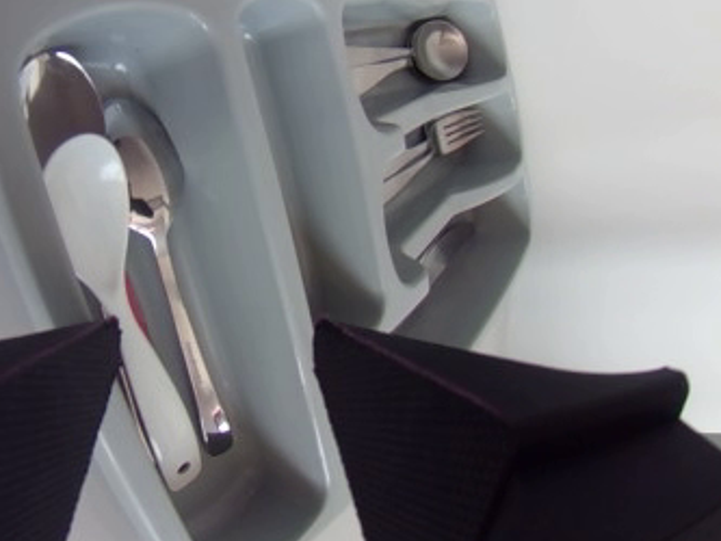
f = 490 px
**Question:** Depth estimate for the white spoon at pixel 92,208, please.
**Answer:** approx. 11.1 cm

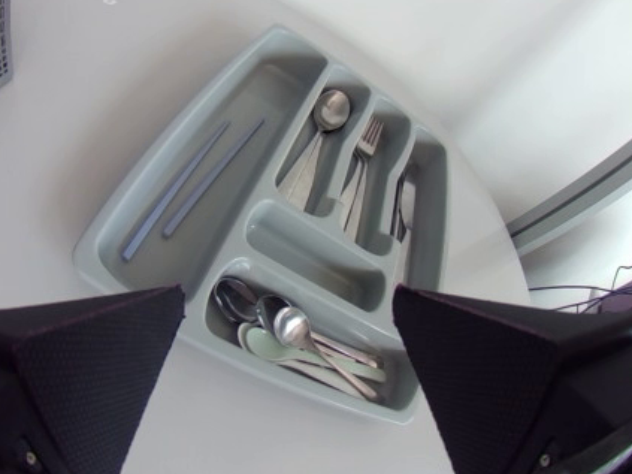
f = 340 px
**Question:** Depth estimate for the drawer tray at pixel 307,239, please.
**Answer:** approx. 27.4 cm

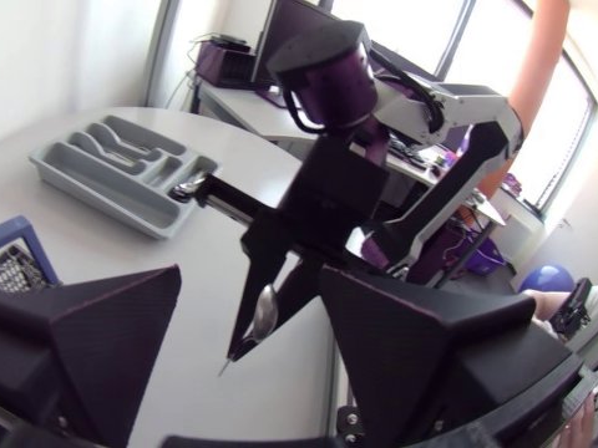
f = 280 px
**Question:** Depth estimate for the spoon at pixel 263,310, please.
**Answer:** approx. 14.1 cm

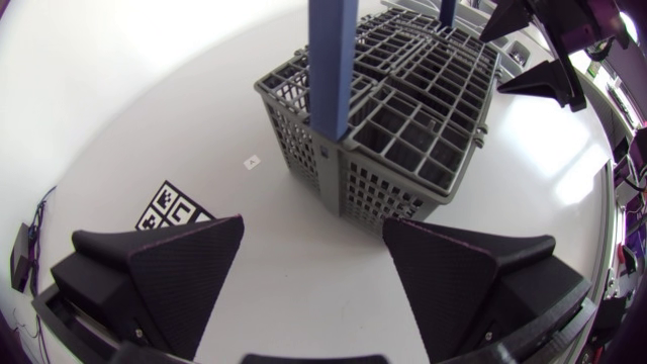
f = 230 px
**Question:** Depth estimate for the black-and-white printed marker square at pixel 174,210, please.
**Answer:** approx. 17.3 cm

